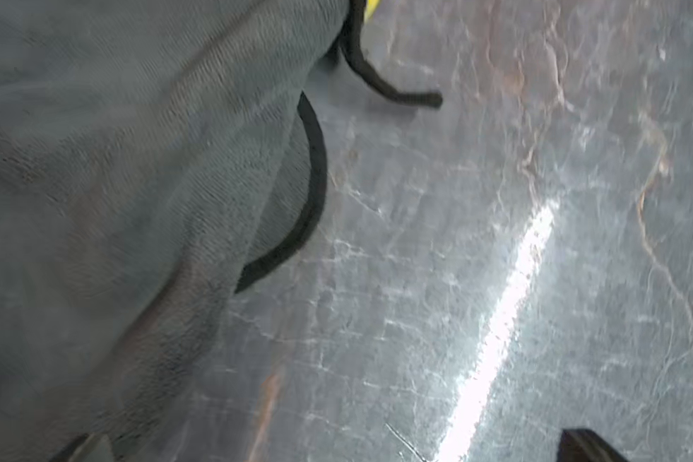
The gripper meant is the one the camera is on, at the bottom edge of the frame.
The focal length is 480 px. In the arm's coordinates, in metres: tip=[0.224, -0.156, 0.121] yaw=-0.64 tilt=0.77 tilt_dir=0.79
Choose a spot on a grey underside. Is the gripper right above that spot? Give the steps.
Grey underside: pixel (78, 166)
Going straight down, the gripper lands at: (300, 390)
Error right in the picture ≈ -0.099 m
Error up in the picture ≈ 0.087 m
Picture right, in the arm's axes = (cos(yaw), sin(yaw)) = (cos(-0.64), sin(-0.64)) = (0.802, -0.597)
Picture up, in the arm's axes = (-sin(yaw), cos(yaw)) = (0.597, 0.802)
Move = error right · picture right + error up · picture up = -0.099 · (0.802, -0.597) + 0.087 · (0.597, 0.802) = (-0.027, 0.129) m
New position = tip + move = (0.224, -0.156) + (-0.027, 0.129) = (0.197, -0.027) m
Length of the move = √((-0.027)² + 0.129²) = 0.132 m
Lined up (within 0.02 m)? 0.132 ≥ 0.02, so no
